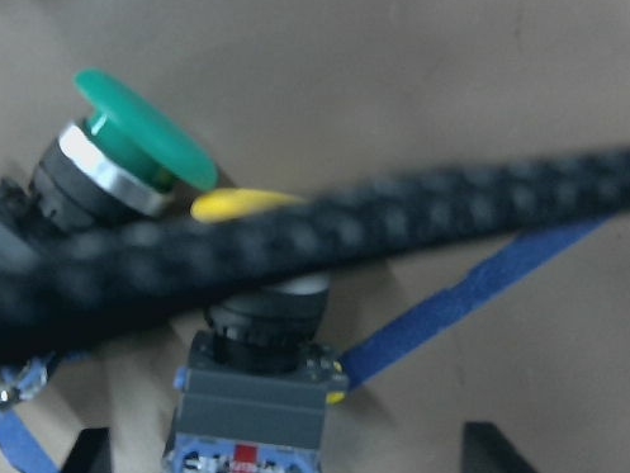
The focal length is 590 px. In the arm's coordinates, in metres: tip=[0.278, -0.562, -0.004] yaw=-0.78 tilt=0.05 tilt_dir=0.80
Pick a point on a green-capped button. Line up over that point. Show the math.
Green-capped button: pixel (127, 128)
Going straight down, the gripper lands at: (282, 440)
Gap right in the picture ≈ -0.034 m
Gap up in the picture ≈ 0.082 m
Picture right, in the arm's axes = (cos(yaw), sin(yaw)) = (cos(-0.78), sin(-0.78)) = (0.711, -0.703)
Picture up, in the arm's axes = (-sin(yaw), cos(yaw)) = (0.703, 0.711)
Move = gap right × picture right + gap up × picture up = -0.034 × (0.711, -0.703) + 0.082 × (0.703, 0.711) = (0.033, 0.082) m
New position = tip + move = (0.278, -0.562) + (0.033, 0.082) = (0.311, -0.480) m
Length of the move = √(0.033² + 0.082²) = 0.088 m
Lined up before moving (within 0.02 m)? 0.088 ≥ 0.02, so no
